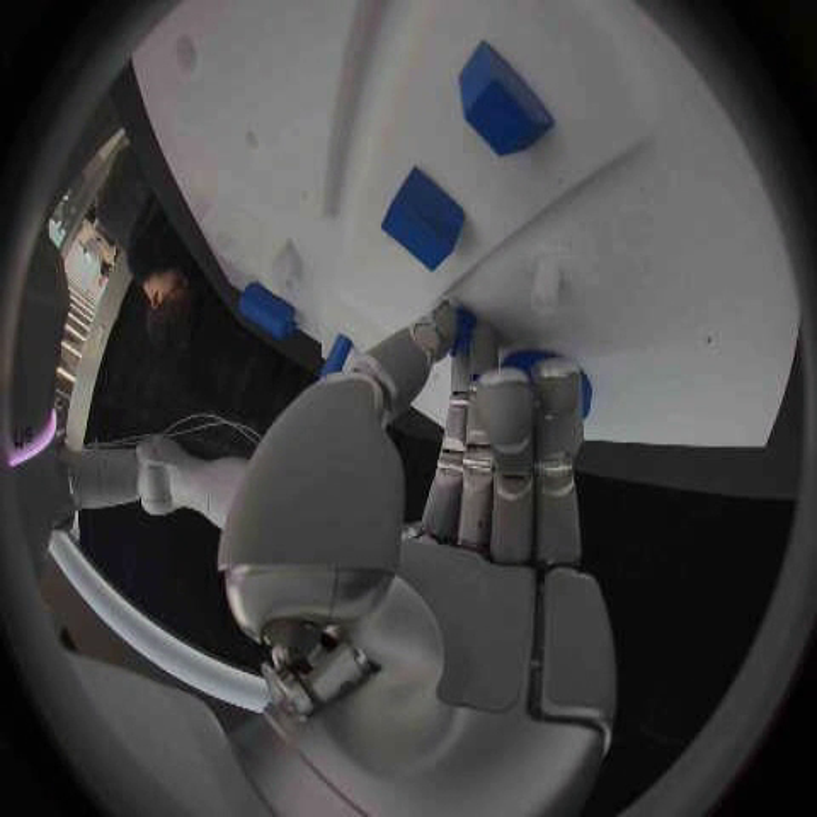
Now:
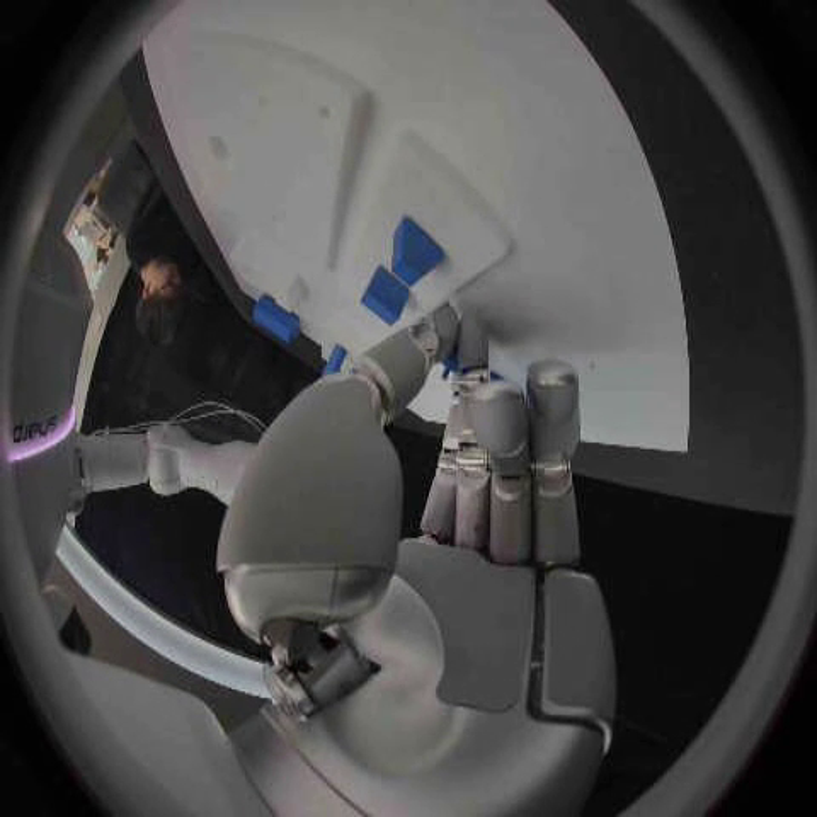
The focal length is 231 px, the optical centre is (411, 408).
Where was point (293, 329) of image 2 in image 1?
[286, 322]
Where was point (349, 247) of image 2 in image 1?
[358, 155]
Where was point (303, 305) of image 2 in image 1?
[297, 288]
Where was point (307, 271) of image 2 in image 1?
[296, 224]
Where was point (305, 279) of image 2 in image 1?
[295, 242]
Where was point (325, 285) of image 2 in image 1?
[322, 242]
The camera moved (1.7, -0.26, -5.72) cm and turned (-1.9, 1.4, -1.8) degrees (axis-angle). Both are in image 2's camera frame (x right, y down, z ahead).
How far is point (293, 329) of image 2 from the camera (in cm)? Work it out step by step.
Match in image 1: (286, 322)
Lens distortion: too large to triangulate
Depth by eye ≈ 27.8 cm
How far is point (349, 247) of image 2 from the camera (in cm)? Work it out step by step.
Match in image 1: (358, 155)
Lens distortion: too large to triangulate
Depth by eye ≈ 11.8 cm
